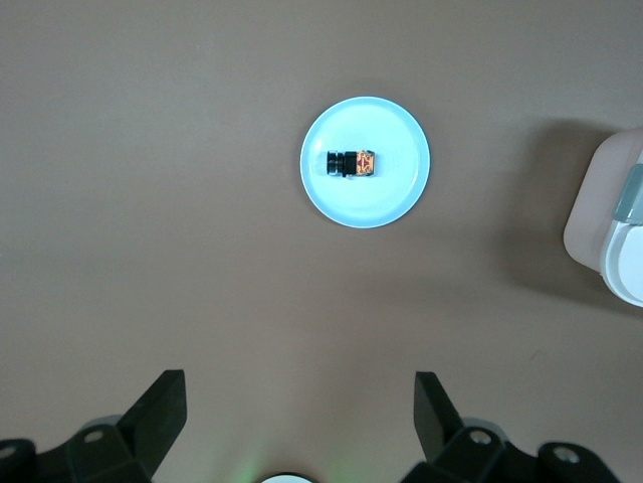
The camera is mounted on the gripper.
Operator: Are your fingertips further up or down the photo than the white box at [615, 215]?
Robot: down
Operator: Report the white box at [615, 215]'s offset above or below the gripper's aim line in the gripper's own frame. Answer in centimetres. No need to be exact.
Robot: 7 centimetres up
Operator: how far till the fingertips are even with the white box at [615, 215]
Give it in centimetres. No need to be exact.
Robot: approximately 28 centimetres
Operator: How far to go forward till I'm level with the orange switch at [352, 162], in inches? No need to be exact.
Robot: approximately 16 inches
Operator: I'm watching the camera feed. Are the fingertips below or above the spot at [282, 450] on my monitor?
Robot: above
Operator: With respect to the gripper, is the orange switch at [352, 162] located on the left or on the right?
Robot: right
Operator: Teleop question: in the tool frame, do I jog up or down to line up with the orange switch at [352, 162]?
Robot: up
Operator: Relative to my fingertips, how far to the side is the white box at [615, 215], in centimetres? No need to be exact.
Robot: 34 centimetres right
